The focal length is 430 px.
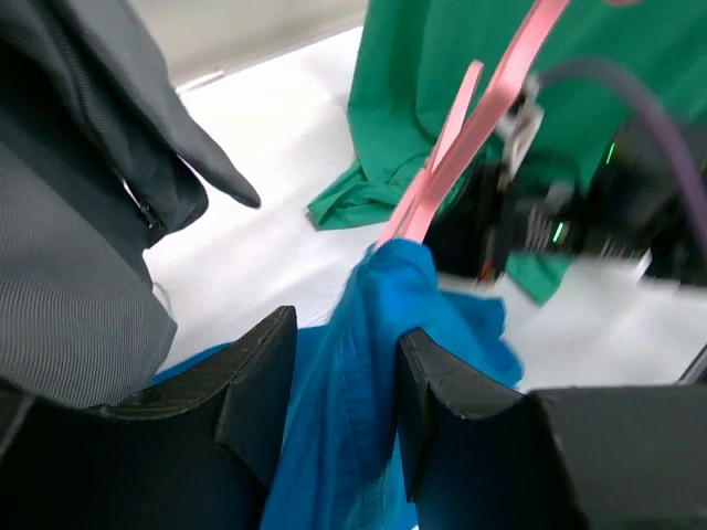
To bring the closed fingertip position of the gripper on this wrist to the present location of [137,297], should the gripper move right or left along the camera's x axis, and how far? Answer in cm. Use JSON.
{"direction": "left", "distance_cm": 7.2}

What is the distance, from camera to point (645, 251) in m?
0.332

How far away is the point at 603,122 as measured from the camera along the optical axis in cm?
47.0

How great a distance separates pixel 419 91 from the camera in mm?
574

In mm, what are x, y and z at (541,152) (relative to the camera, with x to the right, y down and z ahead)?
(235, -150, 545)

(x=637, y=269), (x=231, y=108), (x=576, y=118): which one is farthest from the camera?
(x=231, y=108)

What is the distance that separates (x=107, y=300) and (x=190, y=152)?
0.222ft

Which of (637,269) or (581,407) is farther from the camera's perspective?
(637,269)

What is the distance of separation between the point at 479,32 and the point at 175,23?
397 millimetres

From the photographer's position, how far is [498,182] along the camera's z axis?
1.076 feet

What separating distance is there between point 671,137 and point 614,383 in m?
0.306

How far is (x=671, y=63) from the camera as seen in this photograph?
0.390 m

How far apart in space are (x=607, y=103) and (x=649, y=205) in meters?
0.230

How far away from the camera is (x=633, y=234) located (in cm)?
31.4

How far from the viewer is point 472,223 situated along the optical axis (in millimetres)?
353

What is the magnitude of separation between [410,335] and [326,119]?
1.834 feet

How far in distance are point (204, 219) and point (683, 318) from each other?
0.599m

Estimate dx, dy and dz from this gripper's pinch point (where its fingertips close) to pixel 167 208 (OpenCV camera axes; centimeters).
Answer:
(-8.3, -4.6, 5.2)

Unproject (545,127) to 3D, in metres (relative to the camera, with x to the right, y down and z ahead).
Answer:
(0.228, -0.174, 0.520)

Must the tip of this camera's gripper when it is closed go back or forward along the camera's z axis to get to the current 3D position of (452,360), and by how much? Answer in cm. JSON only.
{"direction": "back", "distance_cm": 5.4}

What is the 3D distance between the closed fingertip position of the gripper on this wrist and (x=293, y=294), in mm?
340

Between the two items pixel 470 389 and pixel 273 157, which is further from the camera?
pixel 273 157

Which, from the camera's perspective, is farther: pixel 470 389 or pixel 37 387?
pixel 37 387

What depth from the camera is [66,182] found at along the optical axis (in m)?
0.144

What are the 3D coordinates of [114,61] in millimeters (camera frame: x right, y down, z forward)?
(-70, -61, 123)

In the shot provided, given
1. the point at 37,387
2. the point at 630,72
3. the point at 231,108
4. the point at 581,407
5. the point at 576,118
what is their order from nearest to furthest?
the point at 581,407
the point at 37,387
the point at 630,72
the point at 576,118
the point at 231,108

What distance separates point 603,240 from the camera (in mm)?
327
